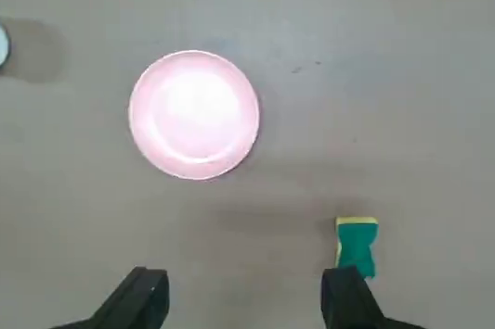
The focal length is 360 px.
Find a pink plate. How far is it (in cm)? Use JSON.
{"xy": [194, 107], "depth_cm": 57.0}
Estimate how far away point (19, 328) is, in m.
0.638
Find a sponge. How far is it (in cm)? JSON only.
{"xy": [357, 231], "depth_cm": 57.2}
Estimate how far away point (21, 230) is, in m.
0.606
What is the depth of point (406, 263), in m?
0.631
